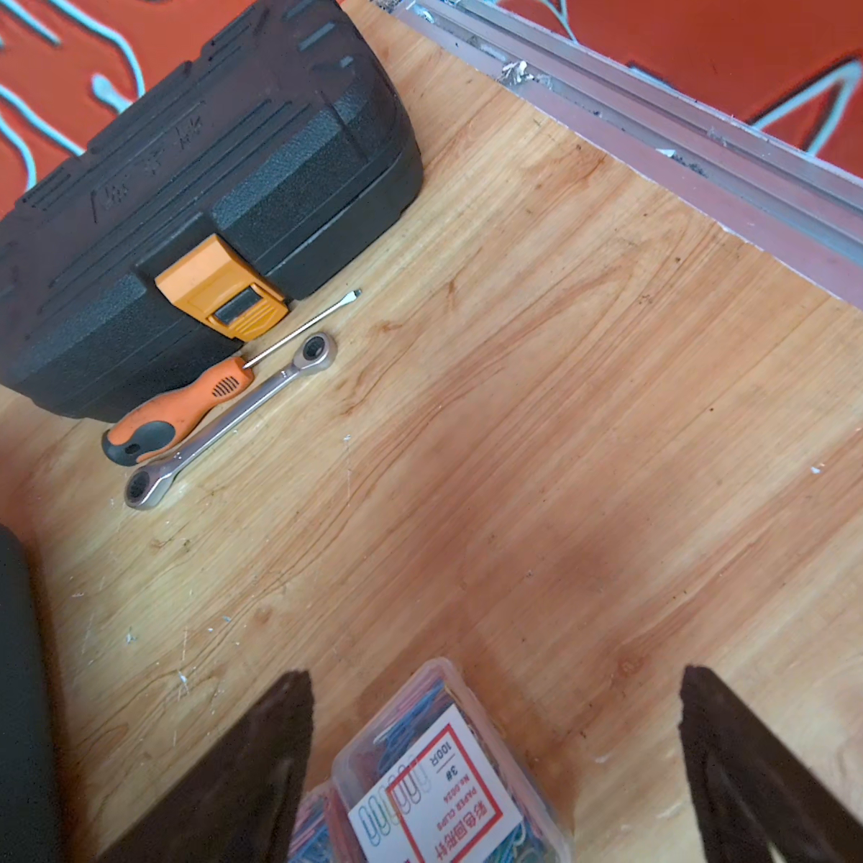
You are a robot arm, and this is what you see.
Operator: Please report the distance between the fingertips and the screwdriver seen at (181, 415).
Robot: 9.4 in from the fingertips.
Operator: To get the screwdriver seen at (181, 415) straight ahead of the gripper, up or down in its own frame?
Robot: It's down in the gripper's frame.
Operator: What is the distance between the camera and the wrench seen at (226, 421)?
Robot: Close to 10.3 in.
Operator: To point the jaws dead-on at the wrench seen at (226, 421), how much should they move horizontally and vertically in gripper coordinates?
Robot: The gripper should go 5.8 in to the left and 1.1 in down.
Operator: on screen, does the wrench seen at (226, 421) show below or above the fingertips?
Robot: In the camera image, the wrench seen at (226, 421) is above the fingertips.
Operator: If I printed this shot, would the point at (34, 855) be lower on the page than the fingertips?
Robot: Yes.
